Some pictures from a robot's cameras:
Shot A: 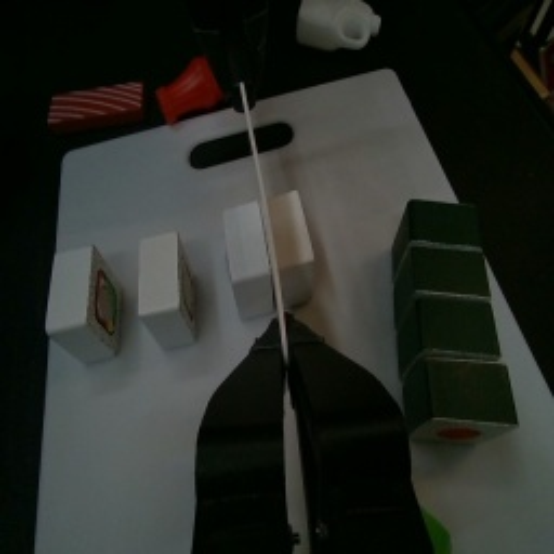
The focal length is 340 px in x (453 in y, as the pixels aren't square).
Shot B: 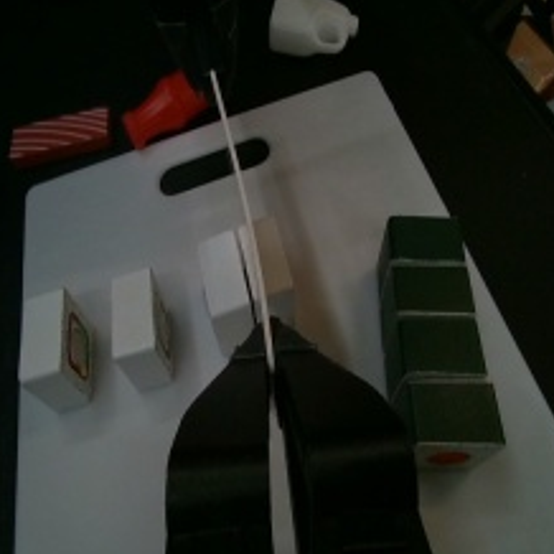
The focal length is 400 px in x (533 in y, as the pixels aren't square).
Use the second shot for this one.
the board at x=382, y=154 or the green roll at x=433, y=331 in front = green roll
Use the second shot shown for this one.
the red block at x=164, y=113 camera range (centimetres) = 28
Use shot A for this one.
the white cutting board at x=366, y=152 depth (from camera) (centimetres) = 24
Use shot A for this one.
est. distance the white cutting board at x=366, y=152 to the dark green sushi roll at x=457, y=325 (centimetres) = 12
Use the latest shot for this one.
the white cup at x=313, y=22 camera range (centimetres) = 30
